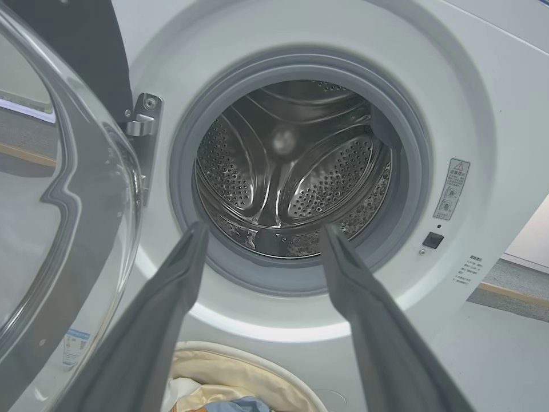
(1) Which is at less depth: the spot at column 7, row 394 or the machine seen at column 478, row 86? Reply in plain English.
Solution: Between the spot at column 7, row 394 and the machine seen at column 478, row 86, the one more in the foreground is the spot at column 7, row 394.
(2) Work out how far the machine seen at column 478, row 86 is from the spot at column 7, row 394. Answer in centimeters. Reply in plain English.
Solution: The real-world distance between the machine seen at column 478, row 86 and the spot at column 7, row 394 is approximately 55.5 cm.
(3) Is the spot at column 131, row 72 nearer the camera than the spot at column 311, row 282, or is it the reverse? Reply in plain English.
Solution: Depth-wise, of the spot at column 131, row 72 and the spot at column 311, row 282, the nearer is the spot at column 131, row 72.
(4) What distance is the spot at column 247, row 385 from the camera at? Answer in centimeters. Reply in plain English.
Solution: The distance between the camera and the spot at column 247, row 385 comes out to 46.0 cm.
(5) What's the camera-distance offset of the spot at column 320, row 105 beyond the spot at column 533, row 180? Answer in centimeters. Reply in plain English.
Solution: Taking the spot at column 533, row 180 as the reference, the spot at column 320, row 105 is farther away by 28.1 cm.
